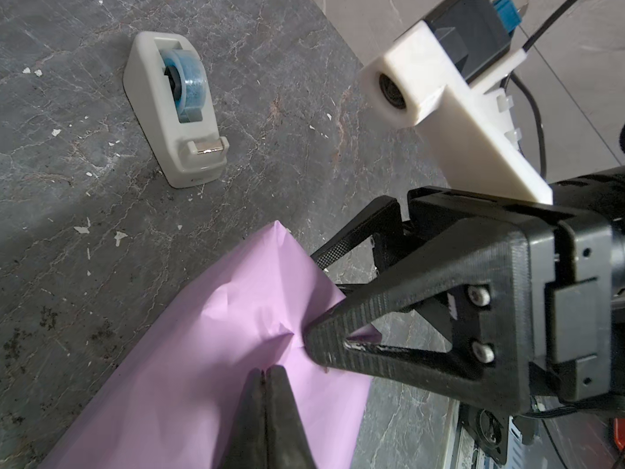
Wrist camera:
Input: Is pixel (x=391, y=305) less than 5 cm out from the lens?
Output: no
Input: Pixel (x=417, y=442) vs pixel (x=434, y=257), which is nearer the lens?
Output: pixel (x=434, y=257)
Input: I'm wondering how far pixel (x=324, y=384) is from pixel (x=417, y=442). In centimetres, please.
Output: 25.8 cm
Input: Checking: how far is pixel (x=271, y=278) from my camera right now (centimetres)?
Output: 12.0 cm
